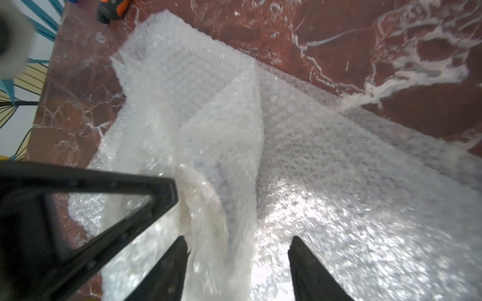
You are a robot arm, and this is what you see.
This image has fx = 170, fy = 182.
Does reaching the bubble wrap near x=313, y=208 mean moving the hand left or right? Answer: Right
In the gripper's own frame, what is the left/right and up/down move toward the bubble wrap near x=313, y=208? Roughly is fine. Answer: Right: 0.08 metres; down: 0.04 metres
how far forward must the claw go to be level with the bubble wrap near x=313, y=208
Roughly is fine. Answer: 0.06 metres
